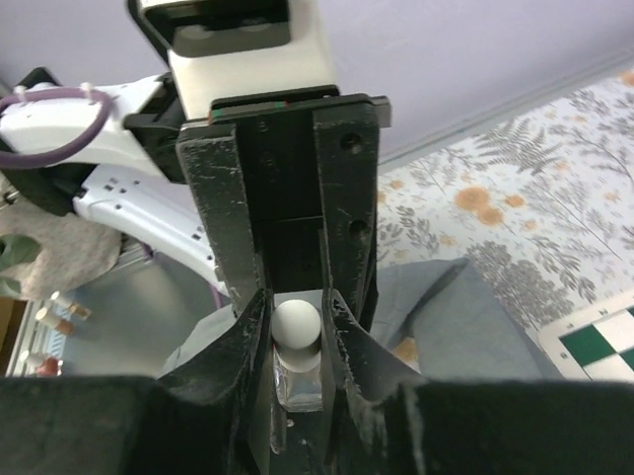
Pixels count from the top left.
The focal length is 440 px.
Pixel (74,304) appears at a camera distance of 730 mm.
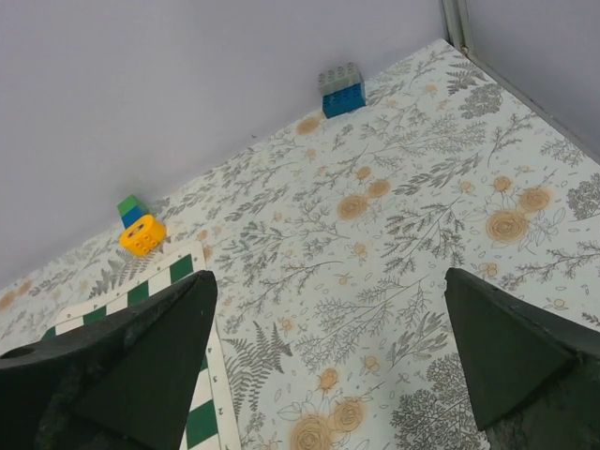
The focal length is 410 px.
Pixel (587,313) appears at a camera distance of 315 mm.
